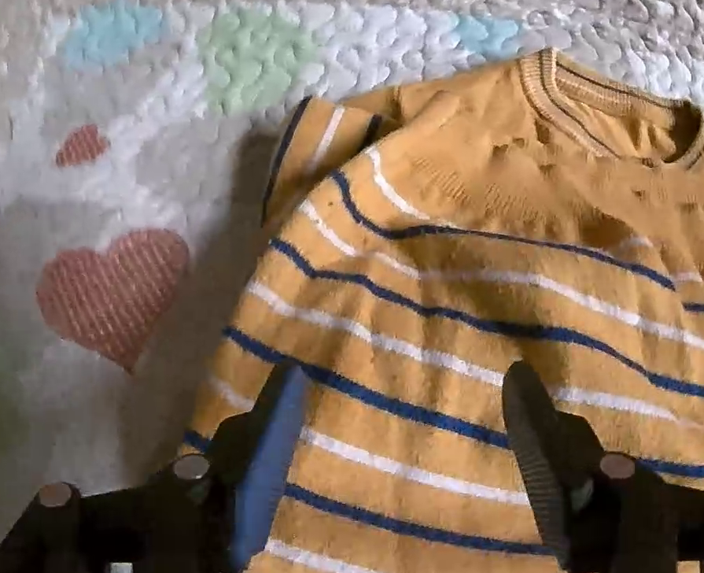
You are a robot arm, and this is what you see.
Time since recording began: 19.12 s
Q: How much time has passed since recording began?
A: 19.12 seconds have passed since recording began.
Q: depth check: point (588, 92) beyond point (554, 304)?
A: yes
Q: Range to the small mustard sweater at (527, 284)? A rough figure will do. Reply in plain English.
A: In this image, the depth of the small mustard sweater at (527, 284) is roughly 17 cm.
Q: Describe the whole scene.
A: A mustard-yellow knit top with navy and white stripes lies on a pale quilted cover printed with hearts and patches of colour. Two dark gripper fingers reach in from the bottom of the view, over the lower part of the garment.
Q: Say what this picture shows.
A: A robot gripper is positioned over a striped mustard-yellow knit top lying on a pale quilted surface with a heart pattern.
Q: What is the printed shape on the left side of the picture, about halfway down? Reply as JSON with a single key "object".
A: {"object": "red heart"}
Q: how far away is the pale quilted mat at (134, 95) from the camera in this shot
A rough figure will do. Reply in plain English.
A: Along the camera's viewing axis, the pale quilted mat at (134, 95) is 31 cm out.
